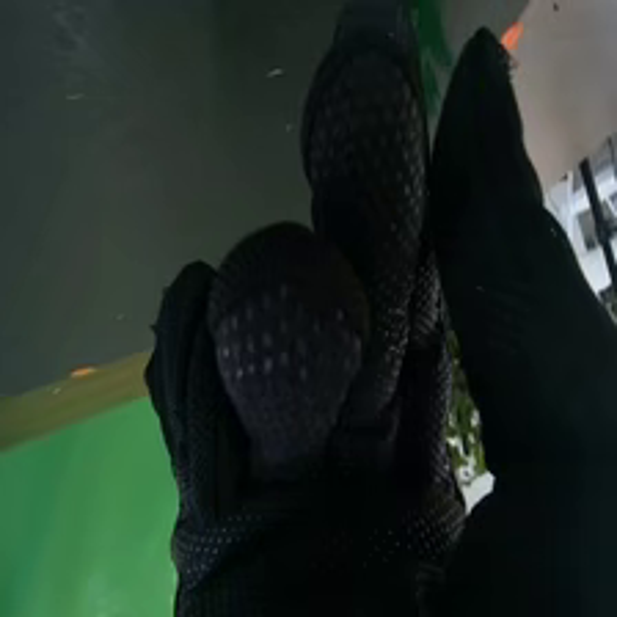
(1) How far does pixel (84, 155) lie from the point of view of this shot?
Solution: I'd estimate 0.152 m.
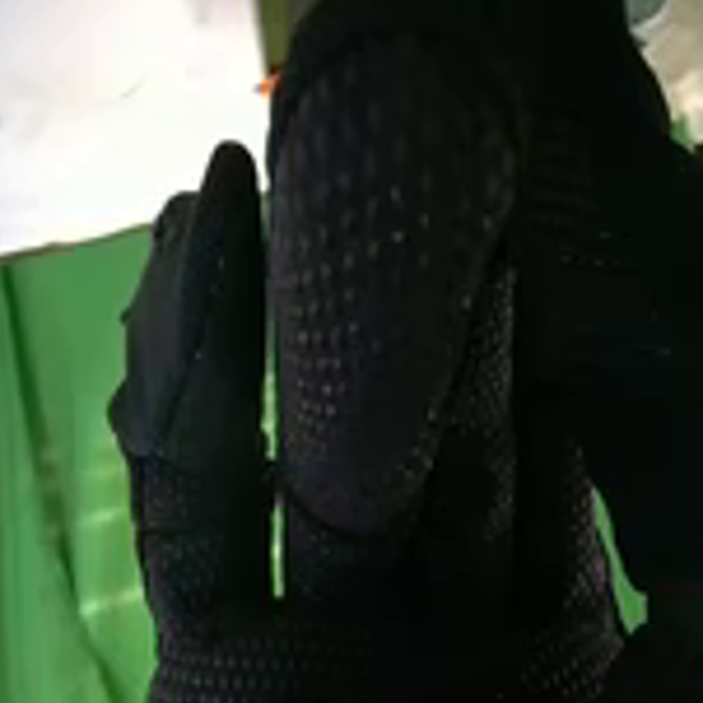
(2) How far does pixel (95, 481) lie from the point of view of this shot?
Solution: I'd estimate 1.251 m.
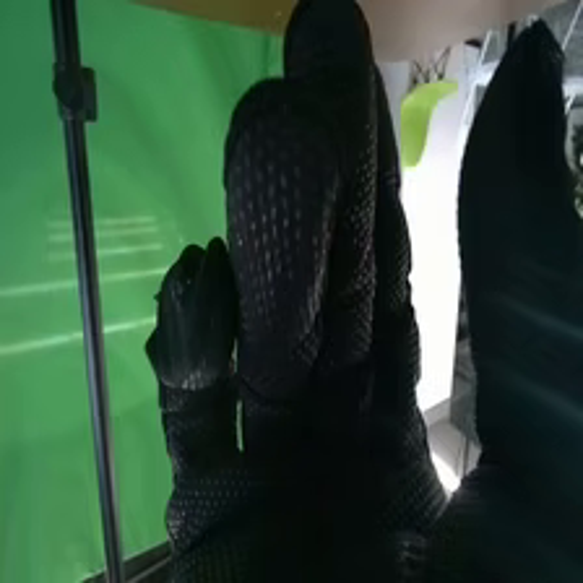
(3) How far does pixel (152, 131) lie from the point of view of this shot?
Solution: I'd estimate 1.058 m.
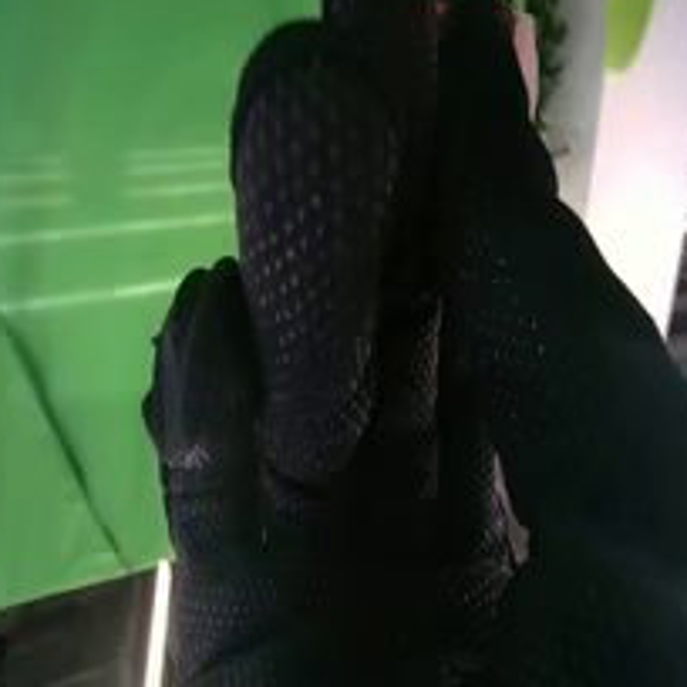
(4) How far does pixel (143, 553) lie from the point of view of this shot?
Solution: I'd estimate 1.287 m.
